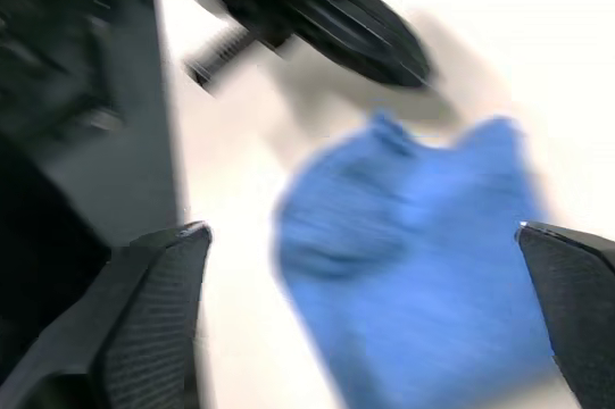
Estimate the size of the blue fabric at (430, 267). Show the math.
Real span: about 11.8 cm
Endpoints: (362, 132), (494, 395)
Apparent span = sqrt((494 - 362)^2 + (395 - 132)^2) = 294 px
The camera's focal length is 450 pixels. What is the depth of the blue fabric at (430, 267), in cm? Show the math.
Depth = focal length * real span / apparent span = 450 * 11.8 / 294 = 18.1 cm
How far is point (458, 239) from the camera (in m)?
0.164
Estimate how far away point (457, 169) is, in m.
0.178
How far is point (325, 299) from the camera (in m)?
0.170
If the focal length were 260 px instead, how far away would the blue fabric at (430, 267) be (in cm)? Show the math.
Depth = focal length * real span / apparent span = 260 * 11.8 / 294 = 10.4 cm
